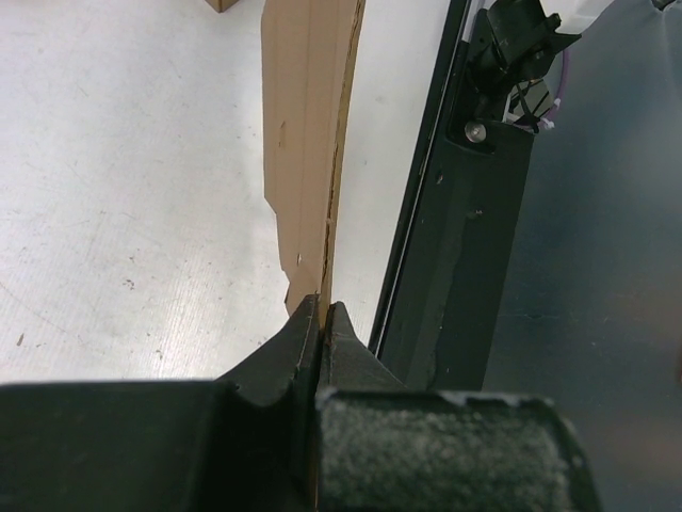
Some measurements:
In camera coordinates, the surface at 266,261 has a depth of 0.47 m.
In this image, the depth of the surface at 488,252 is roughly 0.53 m.
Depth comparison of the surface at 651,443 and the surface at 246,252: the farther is the surface at 651,443.
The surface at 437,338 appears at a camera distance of 0.50 m.
